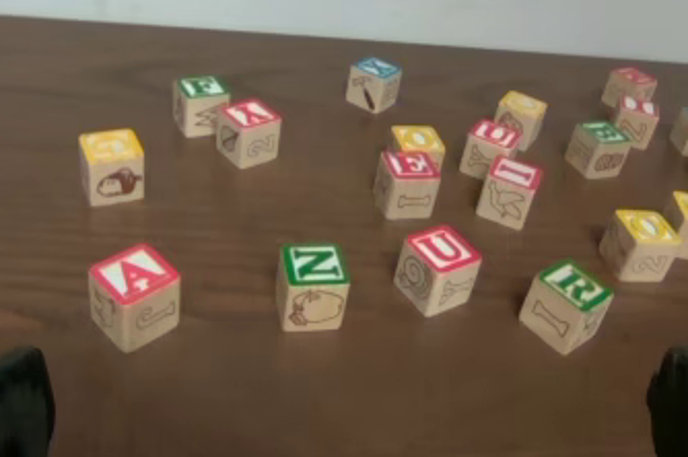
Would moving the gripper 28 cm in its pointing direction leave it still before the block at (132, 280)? No
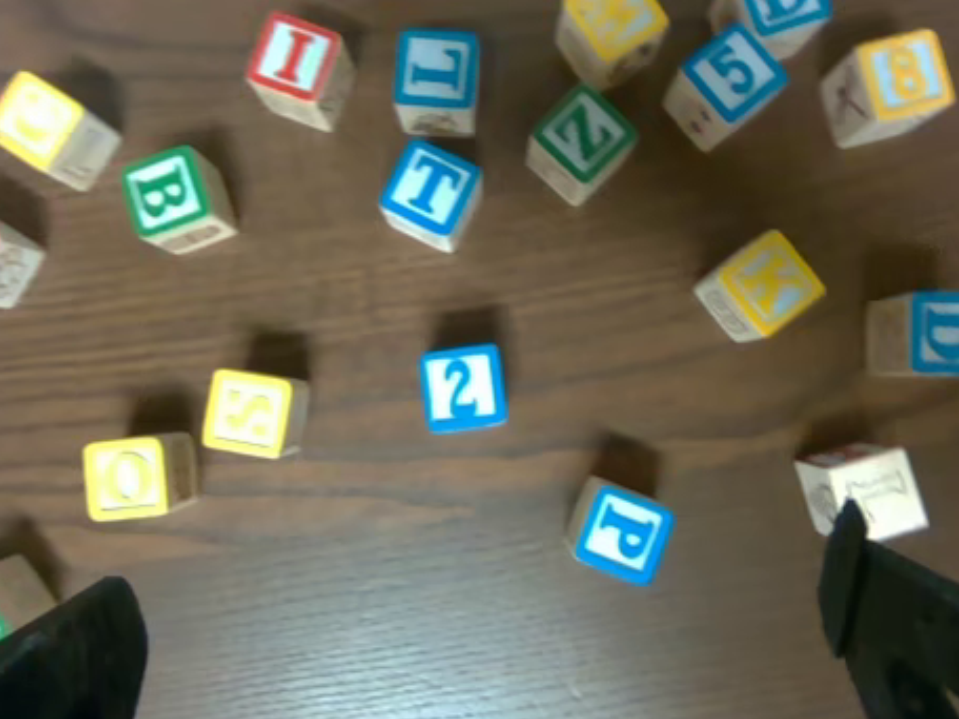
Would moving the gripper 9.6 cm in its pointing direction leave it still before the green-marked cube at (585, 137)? Yes
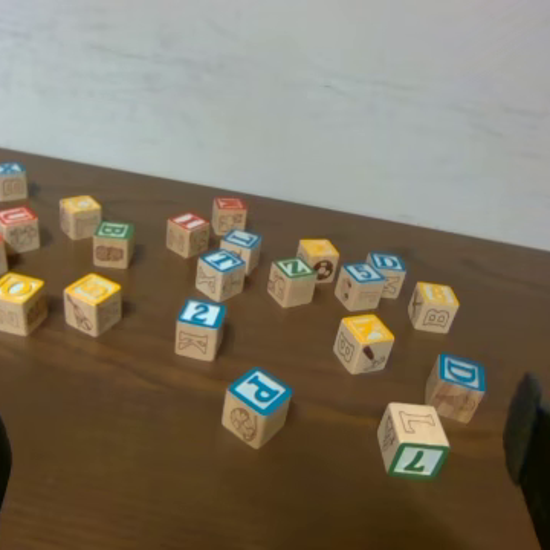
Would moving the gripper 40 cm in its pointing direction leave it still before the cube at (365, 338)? No
